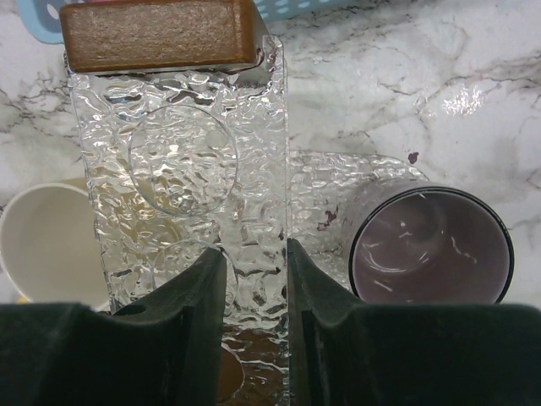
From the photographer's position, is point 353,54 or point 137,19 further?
point 353,54

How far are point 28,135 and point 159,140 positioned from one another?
0.820 feet

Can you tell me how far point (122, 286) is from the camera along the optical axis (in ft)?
0.43

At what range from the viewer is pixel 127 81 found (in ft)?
0.36

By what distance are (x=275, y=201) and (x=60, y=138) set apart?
0.843 ft

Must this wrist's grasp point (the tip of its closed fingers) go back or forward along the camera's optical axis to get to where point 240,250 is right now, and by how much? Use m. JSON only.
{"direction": "back", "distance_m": 0.025}

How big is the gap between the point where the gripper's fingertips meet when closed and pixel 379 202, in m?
0.08

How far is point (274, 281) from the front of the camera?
0.13m

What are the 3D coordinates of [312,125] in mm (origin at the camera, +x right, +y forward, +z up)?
(31, 263, 63)

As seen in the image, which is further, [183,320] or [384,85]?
[384,85]

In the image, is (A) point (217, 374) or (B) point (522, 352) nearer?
(B) point (522, 352)

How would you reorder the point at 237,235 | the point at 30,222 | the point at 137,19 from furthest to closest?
the point at 30,222 → the point at 237,235 → the point at 137,19

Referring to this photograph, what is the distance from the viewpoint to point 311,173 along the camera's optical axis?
270 millimetres

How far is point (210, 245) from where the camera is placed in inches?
4.91

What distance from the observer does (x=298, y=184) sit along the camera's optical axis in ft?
0.89

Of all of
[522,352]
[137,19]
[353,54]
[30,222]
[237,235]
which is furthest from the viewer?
[353,54]

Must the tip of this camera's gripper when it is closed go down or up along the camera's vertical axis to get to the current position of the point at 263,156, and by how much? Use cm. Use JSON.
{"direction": "up", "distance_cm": 3.7}

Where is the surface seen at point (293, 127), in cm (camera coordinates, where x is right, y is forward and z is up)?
(1.6, 26.5, 6.2)

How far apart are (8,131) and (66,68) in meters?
0.08

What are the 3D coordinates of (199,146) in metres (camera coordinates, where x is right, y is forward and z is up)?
(-0.026, 0.115, 0.020)

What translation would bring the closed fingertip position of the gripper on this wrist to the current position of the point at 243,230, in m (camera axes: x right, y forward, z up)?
(-0.005, -0.026, 0.010)

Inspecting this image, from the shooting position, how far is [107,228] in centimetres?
12.4

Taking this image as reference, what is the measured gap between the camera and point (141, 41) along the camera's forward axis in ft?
0.32

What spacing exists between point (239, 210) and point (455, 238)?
0.628 ft

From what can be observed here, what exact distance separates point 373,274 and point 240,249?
18.1cm

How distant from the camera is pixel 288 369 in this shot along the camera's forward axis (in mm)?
141

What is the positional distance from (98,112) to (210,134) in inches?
1.57
